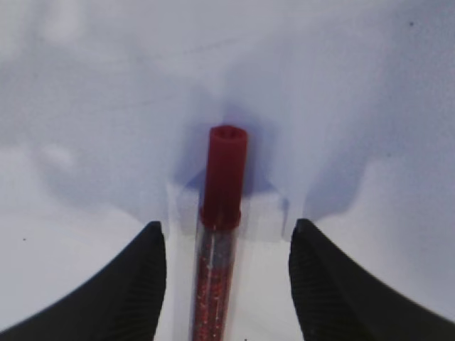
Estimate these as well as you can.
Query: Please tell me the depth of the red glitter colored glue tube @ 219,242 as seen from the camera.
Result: approximately 0.12 metres
